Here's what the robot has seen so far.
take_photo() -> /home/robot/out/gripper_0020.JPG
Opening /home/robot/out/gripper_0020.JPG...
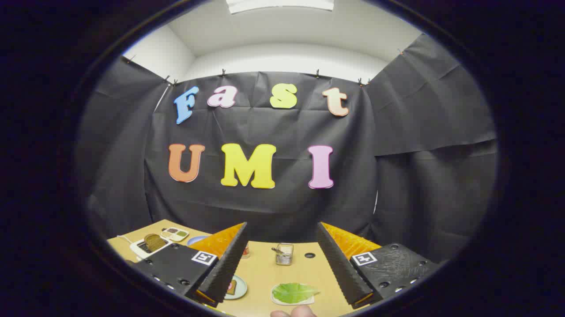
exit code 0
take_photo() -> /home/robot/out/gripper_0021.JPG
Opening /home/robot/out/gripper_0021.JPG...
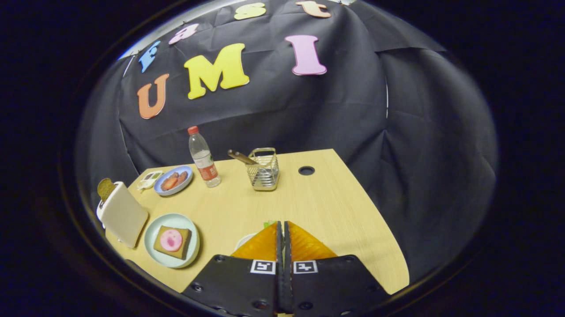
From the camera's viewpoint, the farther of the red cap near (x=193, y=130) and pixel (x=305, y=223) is the red cap near (x=193, y=130).
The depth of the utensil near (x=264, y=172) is 42 centimetres.
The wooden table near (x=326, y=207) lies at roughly 32 centimetres from the camera.
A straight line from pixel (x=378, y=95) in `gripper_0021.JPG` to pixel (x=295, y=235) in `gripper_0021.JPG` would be 85 centimetres long.
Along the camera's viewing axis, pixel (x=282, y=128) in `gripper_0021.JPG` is 70 centimetres out.
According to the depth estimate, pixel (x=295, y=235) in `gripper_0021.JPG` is 11 centimetres from the camera.
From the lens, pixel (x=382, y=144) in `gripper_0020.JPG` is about 80 centimetres away.
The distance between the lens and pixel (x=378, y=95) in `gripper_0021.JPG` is 58 centimetres.
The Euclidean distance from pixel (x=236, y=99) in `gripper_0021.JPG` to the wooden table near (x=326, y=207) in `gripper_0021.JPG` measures 65 centimetres.
